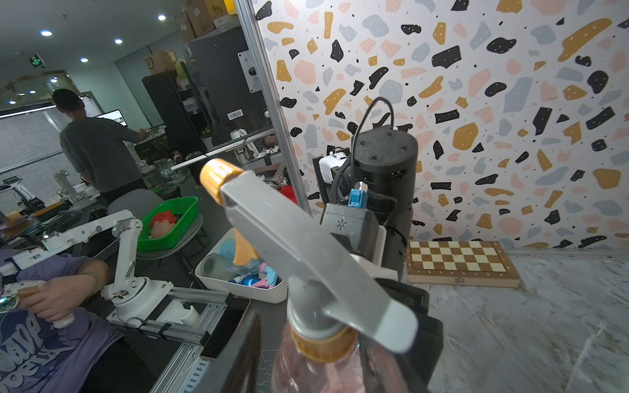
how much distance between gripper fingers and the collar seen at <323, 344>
0.014 m
